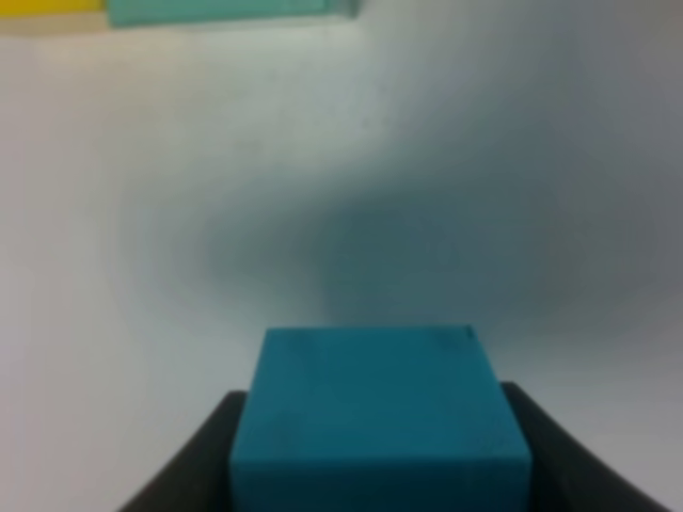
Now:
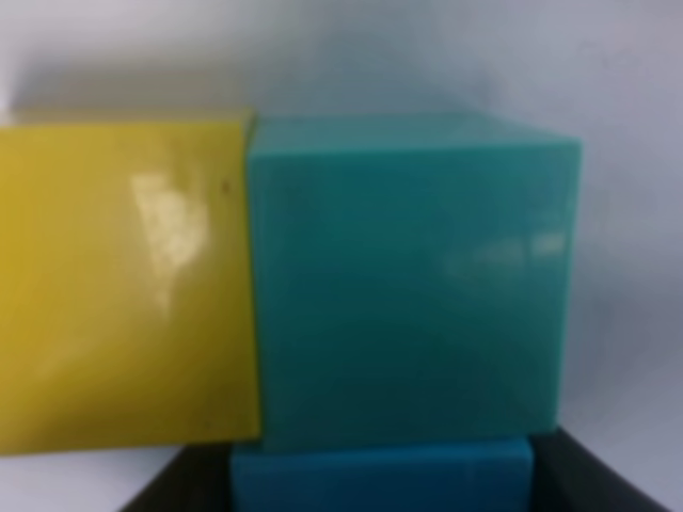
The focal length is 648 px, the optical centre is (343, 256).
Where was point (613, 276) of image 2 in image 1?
out of view
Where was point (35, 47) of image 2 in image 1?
out of view
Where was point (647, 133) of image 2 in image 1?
out of view
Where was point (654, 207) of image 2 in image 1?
out of view
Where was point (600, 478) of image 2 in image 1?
on the gripper
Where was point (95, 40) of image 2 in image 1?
out of view
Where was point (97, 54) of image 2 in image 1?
out of view
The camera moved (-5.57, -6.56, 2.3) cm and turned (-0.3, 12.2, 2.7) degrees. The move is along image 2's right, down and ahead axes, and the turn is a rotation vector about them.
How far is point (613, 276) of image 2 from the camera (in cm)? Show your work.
Same point in image 1: out of view, so can't triangulate
Depth ≈ 12.1 cm
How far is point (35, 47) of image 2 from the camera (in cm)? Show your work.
Same point in image 1: out of view, so can't triangulate
Depth ≈ 10.4 cm
